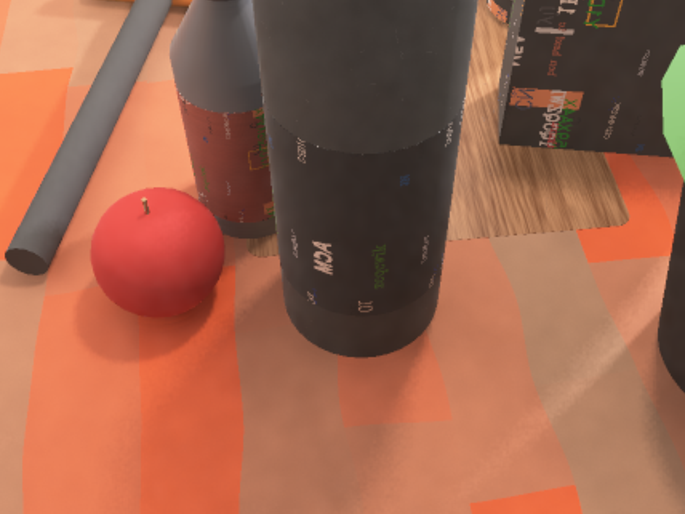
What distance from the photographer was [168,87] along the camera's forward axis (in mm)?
598

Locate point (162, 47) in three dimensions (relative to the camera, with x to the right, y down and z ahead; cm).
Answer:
(-13.3, -15.5, 62.5)

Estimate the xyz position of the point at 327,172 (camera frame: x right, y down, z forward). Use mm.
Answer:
(-6, -35, 351)

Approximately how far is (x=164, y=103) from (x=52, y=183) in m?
0.11

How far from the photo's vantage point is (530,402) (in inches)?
17.48

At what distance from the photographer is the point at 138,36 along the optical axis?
59.6 cm

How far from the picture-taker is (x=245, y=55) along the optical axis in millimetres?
415

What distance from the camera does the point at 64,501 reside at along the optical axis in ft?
1.36

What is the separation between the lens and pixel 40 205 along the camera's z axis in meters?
0.50

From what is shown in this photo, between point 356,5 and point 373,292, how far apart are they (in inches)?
6.50

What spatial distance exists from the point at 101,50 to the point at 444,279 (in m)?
0.32

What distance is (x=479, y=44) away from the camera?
0.62 m

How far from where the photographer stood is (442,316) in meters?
0.48

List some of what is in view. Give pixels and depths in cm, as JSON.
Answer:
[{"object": "bottle", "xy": [224, 93], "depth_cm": 42.2}, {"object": "hammer", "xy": [98, 104], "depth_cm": 55.0}]
